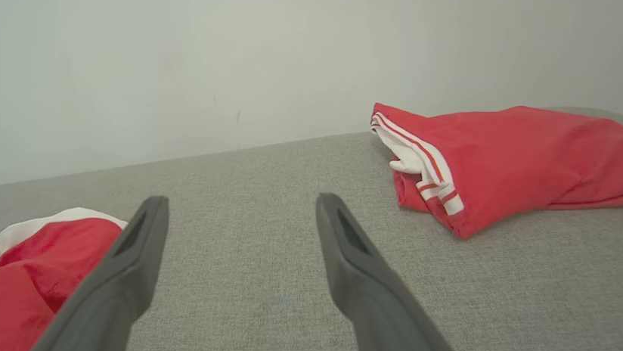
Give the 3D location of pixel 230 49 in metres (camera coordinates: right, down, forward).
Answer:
(-0.129, -0.200, 0.586)

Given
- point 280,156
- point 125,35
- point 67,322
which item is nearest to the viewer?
point 67,322

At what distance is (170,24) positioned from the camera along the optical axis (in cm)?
56.5

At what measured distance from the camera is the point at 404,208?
12.11 inches

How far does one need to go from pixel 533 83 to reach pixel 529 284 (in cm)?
49.4

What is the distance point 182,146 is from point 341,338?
0.525m

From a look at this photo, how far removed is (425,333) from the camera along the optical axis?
0.069 metres

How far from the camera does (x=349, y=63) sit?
1.986 ft

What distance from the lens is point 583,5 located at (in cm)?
58.6

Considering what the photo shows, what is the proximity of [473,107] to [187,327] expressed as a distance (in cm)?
57.6

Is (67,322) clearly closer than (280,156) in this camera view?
Yes

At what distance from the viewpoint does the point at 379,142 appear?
439mm

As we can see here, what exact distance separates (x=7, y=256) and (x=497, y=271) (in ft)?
1.129

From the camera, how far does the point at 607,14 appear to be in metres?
0.592

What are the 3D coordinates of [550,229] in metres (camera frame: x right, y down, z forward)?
(0.162, 0.037, 0.274)

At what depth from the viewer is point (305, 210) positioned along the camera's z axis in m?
0.320

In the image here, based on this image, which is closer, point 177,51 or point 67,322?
point 67,322

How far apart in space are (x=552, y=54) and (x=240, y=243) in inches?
22.70

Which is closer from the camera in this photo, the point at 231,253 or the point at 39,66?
the point at 231,253

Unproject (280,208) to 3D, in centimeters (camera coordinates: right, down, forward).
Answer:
(-2.7, 2.9, 32.5)

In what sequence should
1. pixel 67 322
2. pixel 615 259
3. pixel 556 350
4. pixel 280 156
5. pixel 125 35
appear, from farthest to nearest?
pixel 125 35 > pixel 280 156 > pixel 615 259 > pixel 556 350 > pixel 67 322

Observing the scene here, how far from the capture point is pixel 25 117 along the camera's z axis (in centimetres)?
61.1

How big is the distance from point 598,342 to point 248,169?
315 mm
